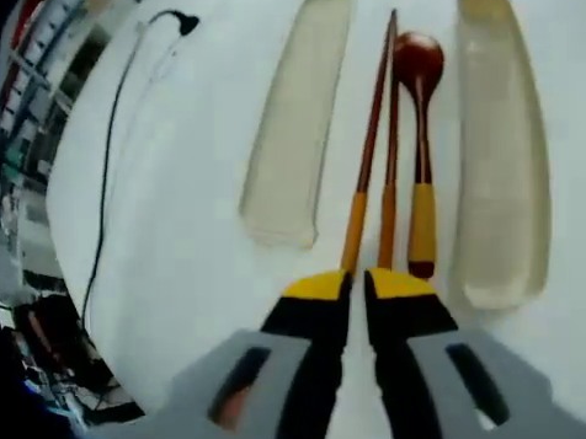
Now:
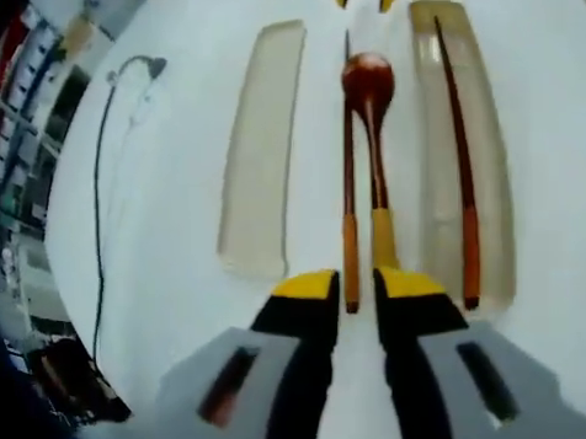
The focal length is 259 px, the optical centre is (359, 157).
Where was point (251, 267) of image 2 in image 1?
[276, 234]
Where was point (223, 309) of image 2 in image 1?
[237, 276]
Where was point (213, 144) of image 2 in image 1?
[246, 104]
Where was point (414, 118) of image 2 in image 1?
[460, 101]
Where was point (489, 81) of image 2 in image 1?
[532, 78]
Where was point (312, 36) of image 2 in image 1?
[359, 9]
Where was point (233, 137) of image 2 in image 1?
[269, 98]
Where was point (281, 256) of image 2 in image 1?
[311, 224]
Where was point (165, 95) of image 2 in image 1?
[194, 52]
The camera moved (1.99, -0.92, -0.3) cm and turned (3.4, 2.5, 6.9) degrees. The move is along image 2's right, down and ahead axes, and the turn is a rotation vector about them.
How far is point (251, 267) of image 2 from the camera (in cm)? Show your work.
In image 1: (276, 234)
Lens distortion: too large to triangulate
Estimated depth ≈ 15.7 cm
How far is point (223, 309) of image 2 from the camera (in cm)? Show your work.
In image 1: (237, 276)
Lens distortion: too large to triangulate
Estimated depth ≈ 14.8 cm
